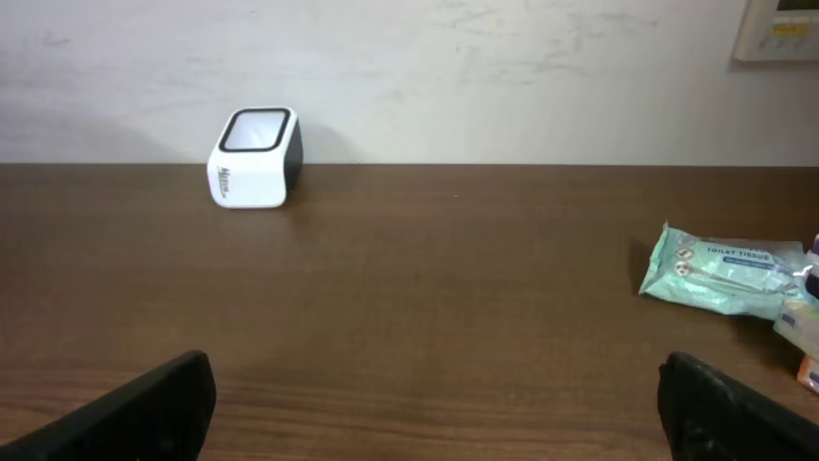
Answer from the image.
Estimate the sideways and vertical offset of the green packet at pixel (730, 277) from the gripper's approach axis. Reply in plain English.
To center the green packet at pixel (730, 277) on the tool axis, the gripper moves 23.1 centimetres to the right and 11.3 centimetres down.
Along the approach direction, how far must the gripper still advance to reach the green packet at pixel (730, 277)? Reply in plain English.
The approach-axis offset between the TCP and the green packet at pixel (730, 277) is 21.8 centimetres.
